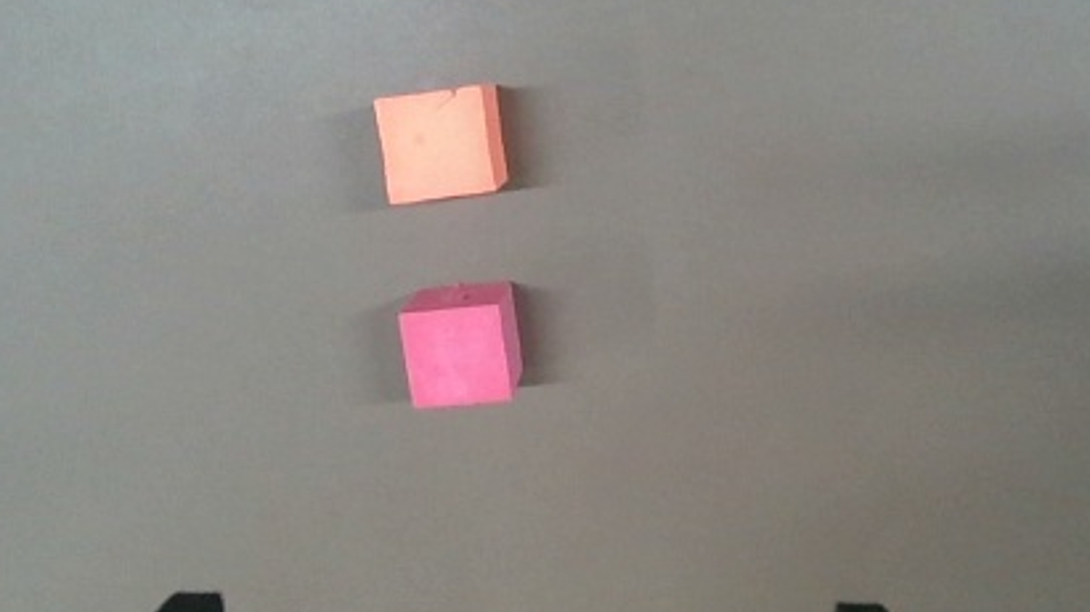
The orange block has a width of 7 centimetres.
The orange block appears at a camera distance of 57 centimetres.
